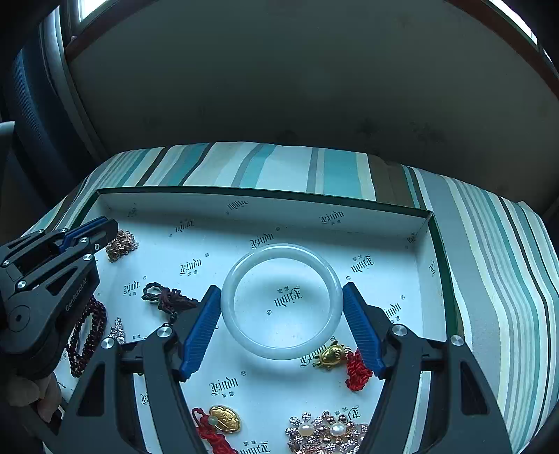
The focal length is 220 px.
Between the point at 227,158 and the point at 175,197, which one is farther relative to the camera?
the point at 227,158

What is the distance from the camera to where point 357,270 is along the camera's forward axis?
150 mm

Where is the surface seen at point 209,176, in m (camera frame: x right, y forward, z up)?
(-0.082, 0.227, 0.066)

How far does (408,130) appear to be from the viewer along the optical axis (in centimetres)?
41.9

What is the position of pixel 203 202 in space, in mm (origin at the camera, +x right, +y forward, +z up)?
(-65, 168, 26)

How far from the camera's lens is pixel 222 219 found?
178 millimetres

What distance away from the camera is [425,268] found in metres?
0.135

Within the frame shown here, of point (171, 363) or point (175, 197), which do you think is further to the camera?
point (175, 197)

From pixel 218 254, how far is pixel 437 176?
30.1 cm

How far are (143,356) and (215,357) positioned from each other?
7.2cm

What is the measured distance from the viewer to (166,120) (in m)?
0.487

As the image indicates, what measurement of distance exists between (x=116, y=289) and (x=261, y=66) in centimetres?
47.7

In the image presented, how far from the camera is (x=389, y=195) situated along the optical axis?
0.217m

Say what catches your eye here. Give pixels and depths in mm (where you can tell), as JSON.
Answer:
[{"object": "white jade bangle", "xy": [279, 250]}, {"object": "gold chain", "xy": [120, 244]}, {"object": "white printed tray", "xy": [262, 204], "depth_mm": 160}]

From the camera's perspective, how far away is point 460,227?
0.189 meters

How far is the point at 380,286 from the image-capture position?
14.1 centimetres

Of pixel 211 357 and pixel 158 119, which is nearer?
pixel 211 357

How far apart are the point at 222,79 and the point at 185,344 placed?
0.525 m
